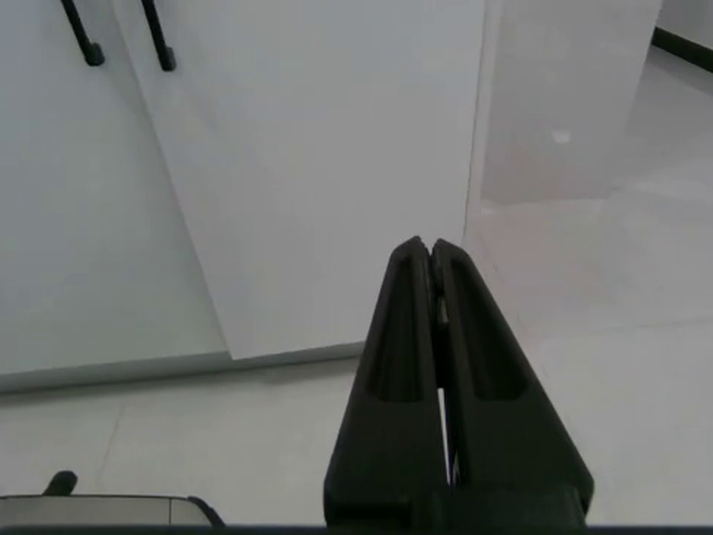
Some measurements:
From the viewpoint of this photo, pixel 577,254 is one hundred ten centimetres away.
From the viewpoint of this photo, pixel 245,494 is seventy-five centimetres away.
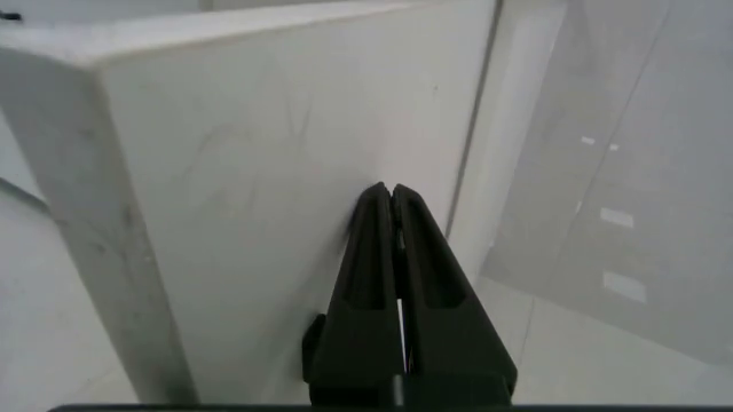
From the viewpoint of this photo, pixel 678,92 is sixty-five centimetres away.
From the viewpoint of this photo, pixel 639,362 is eighty-five centimetres away.
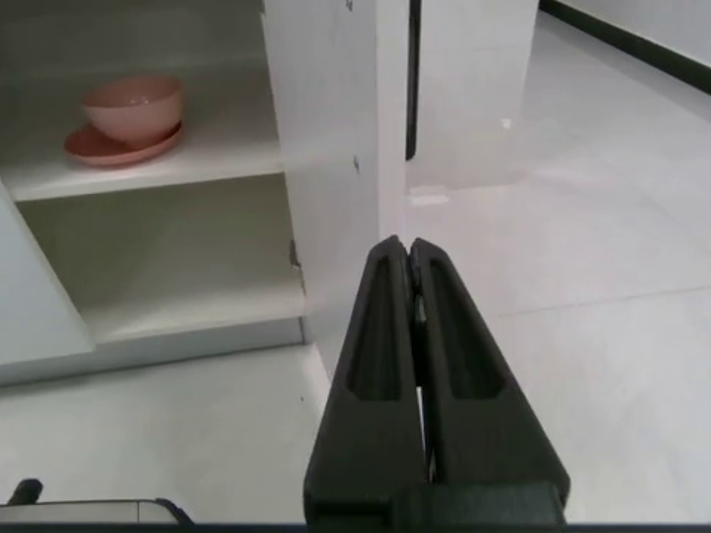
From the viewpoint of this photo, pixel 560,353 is ninety-one centimetres away.
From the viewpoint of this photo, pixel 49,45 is ninety-four centimetres away.
